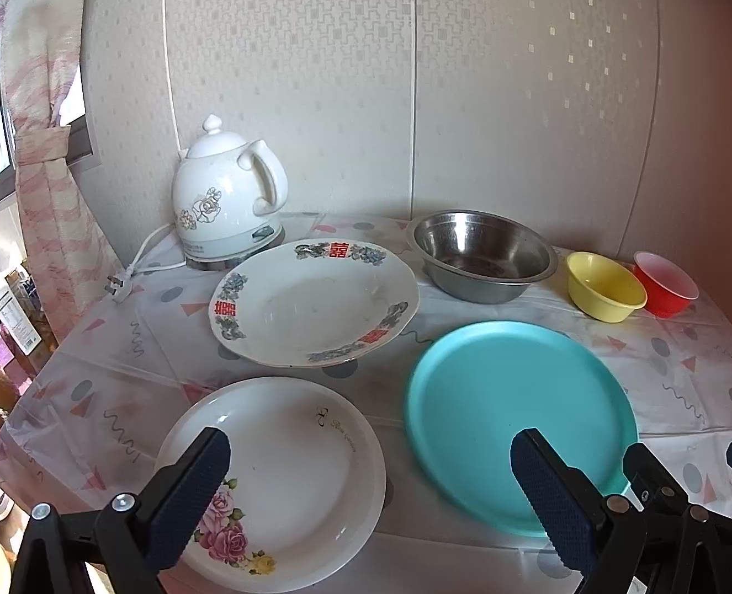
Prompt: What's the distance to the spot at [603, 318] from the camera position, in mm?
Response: About 321 mm from the camera.

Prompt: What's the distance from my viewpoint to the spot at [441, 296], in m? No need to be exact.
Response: I'd say 0.36 m.

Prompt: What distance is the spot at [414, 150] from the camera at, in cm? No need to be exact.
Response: It's 47 cm away.

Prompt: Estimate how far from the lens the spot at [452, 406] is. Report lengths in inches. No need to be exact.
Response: The camera is 10 in from the spot at [452, 406].

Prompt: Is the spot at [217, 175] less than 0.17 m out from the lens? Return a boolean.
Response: False

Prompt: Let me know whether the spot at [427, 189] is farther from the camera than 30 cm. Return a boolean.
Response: True

